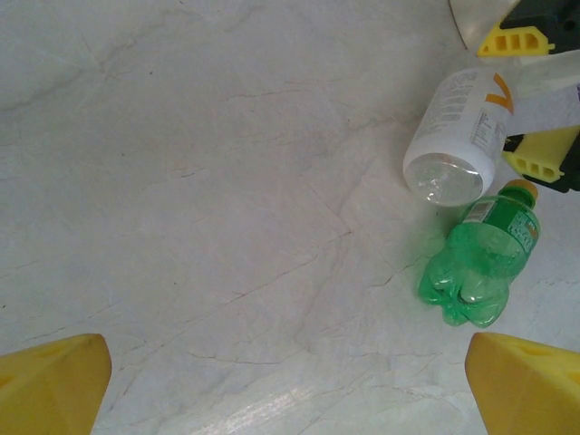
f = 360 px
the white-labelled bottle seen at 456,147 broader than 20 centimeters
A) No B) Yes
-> A
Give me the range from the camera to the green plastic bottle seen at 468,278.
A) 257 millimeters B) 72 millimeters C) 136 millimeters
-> A
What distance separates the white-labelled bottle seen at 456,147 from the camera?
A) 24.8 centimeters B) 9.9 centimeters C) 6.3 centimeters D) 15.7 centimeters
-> A
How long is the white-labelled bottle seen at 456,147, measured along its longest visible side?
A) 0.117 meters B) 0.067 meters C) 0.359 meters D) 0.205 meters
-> A
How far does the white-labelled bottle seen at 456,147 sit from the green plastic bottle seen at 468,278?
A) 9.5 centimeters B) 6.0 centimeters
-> A
